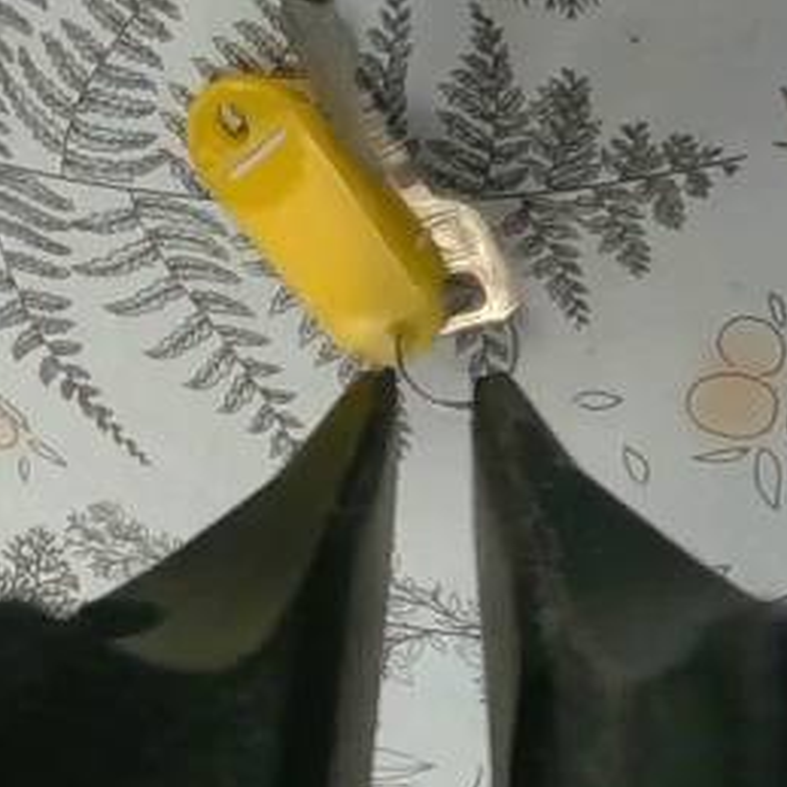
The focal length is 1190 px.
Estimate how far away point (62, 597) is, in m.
0.22
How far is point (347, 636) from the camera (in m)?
0.09
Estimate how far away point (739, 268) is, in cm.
16.4
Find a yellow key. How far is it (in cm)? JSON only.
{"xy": [332, 229], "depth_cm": 16.2}
